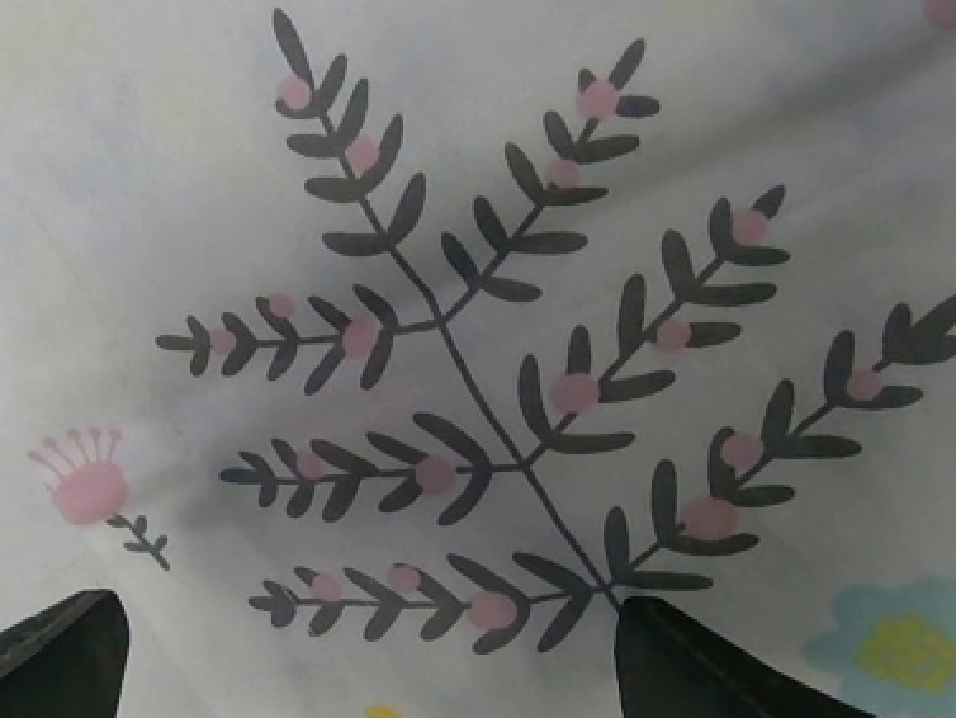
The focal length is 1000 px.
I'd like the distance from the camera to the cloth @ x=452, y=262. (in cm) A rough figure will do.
13 centimeters

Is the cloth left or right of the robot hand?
right

